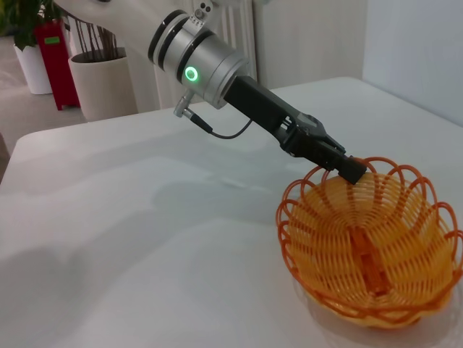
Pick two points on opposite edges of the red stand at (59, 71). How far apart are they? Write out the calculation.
Actual size ≈ 49.0 cm
Edges: (47, 22), (67, 105)
Size in pixels = √((67 − 47)² + (105 − 22)²) = 85 px
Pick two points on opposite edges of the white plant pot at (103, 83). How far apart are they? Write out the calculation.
Actual size ≈ 25.9 cm
Edges: (77, 90), (130, 79)
Size in pixels = √((130 − 77)² + (90 − 79)²) = 54 px
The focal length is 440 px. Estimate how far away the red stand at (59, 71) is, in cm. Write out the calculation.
Distance from the camera = focal length × actual size ÷ size in pixels = 440 × 49.0 ÷ 85 = 253.6 cm
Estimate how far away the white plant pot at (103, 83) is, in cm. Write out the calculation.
Distance from the camera = focal length × actual size ÷ size in pixels = 440 × 25.9 ÷ 54 = 211.0 cm
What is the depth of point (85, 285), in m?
0.384
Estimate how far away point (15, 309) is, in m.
0.365
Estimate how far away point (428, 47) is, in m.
0.645
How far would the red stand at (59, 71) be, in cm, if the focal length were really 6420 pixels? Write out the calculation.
Distance from the camera = focal length × actual size ÷ size in pixels = 6420 × 49.0 ÷ 85 = 3700.9 cm
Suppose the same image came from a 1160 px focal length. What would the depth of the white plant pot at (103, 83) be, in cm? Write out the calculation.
Distance from the camera = focal length × actual size ÷ size in pixels = 1160 × 25.9 ÷ 54 = 556.4 cm
